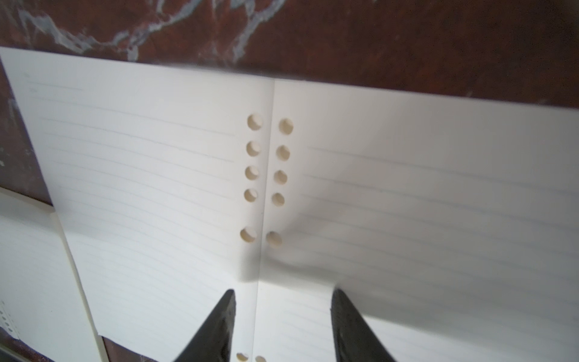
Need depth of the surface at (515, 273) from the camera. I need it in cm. approx. 7.2 cm
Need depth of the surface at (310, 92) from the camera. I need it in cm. approx. 7.3 cm
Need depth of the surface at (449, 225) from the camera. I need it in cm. approx. 7.3 cm
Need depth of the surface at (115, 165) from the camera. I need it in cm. approx. 11.0 cm
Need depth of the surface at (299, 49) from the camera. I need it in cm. approx. 7.0 cm
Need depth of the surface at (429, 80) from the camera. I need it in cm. approx. 6.3 cm
